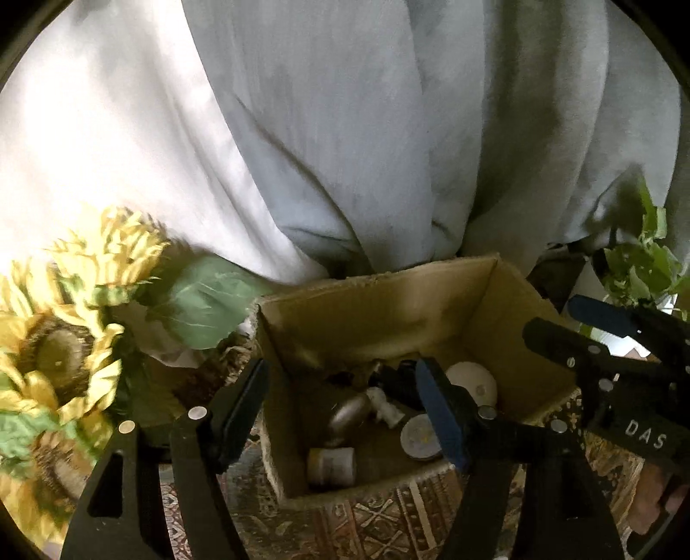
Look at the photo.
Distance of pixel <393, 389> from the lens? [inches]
around 10.6 inches
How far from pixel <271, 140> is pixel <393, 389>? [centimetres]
around 27.4 centimetres
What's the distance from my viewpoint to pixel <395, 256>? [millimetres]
around 239 millimetres
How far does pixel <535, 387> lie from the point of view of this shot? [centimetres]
around 19.4 centimetres
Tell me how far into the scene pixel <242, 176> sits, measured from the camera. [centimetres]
around 22.4 centimetres
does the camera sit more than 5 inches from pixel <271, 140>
yep
